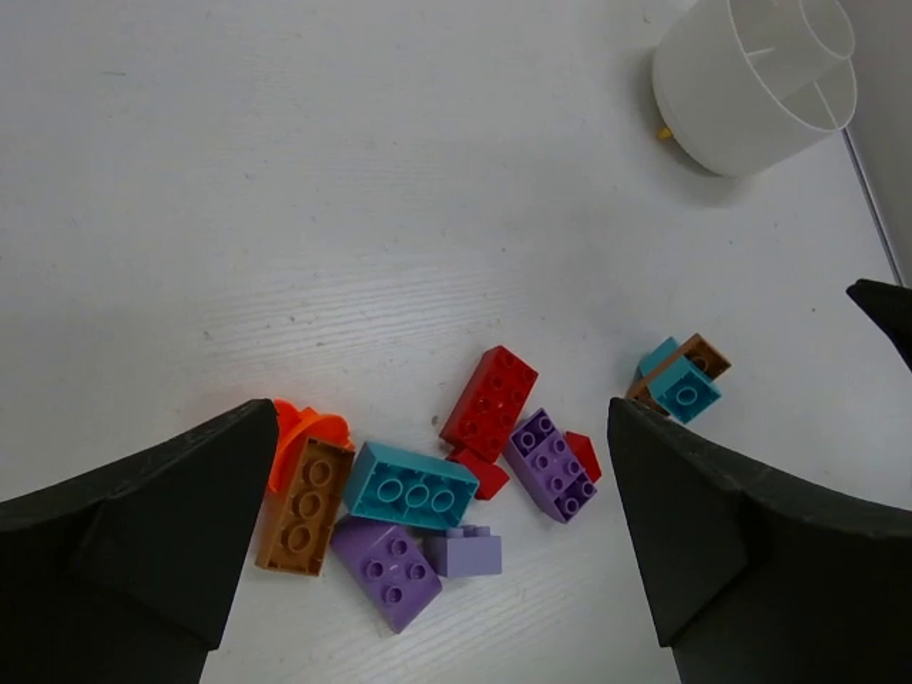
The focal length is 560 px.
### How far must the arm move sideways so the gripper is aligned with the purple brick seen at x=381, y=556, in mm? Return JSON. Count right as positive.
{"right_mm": -33}

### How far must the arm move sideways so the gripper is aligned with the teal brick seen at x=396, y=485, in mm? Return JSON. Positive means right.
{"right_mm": -25}

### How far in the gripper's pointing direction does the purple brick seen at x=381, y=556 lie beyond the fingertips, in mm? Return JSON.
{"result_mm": 13}

